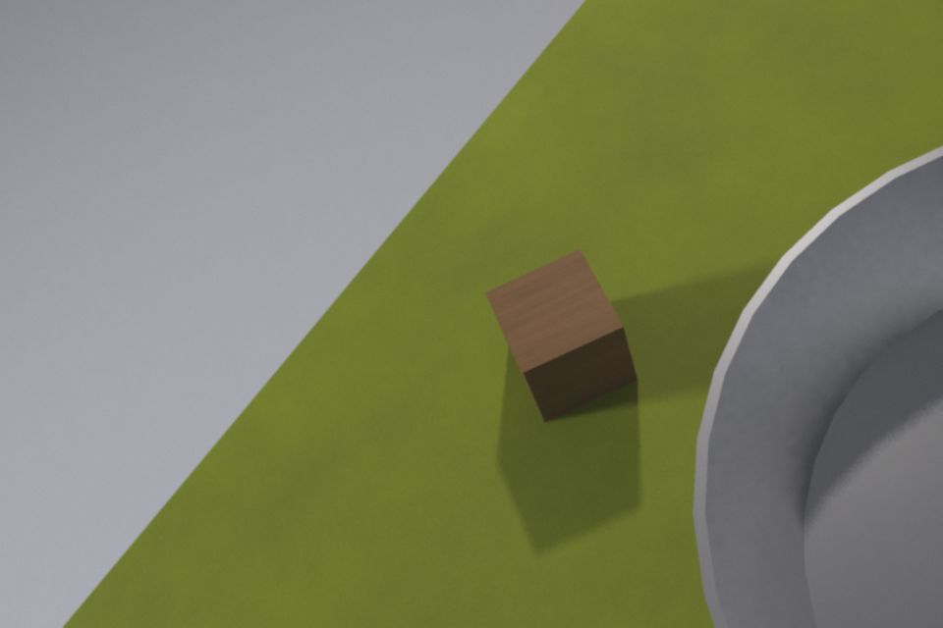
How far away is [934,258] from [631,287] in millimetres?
96

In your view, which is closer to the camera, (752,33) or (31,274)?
(752,33)

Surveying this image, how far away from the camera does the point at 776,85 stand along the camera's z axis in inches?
16.07

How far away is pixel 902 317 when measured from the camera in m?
0.336

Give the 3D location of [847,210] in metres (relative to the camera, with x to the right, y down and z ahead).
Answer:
(0.108, -0.030, 0.318)

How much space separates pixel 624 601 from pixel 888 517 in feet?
0.255

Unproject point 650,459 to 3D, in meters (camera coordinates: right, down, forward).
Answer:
(0.055, 0.045, 0.341)

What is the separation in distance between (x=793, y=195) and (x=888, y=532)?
125mm

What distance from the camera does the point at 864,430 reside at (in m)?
0.324

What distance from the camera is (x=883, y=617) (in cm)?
29.5

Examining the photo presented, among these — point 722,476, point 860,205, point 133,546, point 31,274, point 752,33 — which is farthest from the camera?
point 31,274

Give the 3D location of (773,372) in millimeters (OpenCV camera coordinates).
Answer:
(85, 17, 313)

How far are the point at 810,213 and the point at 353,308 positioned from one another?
0.164 metres

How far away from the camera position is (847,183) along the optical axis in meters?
0.377

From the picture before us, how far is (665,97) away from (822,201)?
7.7 cm

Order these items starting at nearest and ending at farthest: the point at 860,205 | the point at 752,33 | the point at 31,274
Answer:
the point at 860,205 < the point at 752,33 < the point at 31,274

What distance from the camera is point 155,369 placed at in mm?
1357

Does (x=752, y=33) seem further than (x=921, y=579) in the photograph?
Yes

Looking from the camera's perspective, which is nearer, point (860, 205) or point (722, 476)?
point (722, 476)

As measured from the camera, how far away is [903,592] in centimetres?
29.7

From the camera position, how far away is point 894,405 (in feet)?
1.070

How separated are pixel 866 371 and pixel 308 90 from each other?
131.6 cm

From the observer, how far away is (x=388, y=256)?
0.411 m
